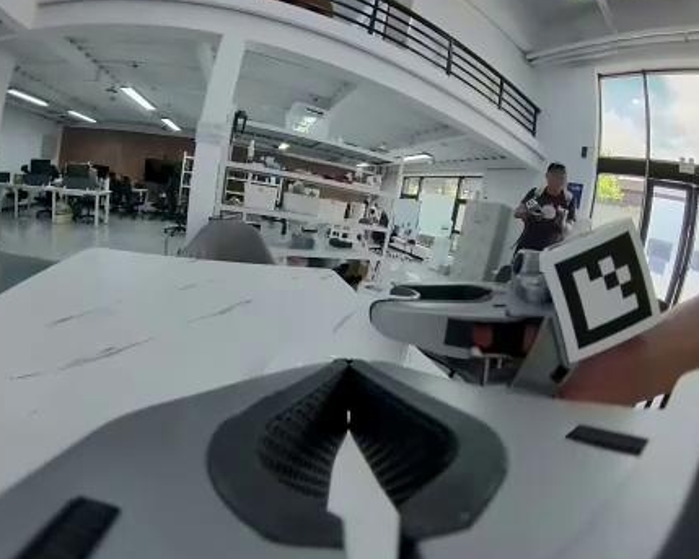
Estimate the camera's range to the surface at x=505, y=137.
3.08 m
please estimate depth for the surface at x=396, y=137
4.48 m
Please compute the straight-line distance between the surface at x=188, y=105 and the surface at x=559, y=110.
7.55 m
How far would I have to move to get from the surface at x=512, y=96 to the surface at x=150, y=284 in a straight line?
5.27 m
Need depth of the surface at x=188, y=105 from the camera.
3.78 m
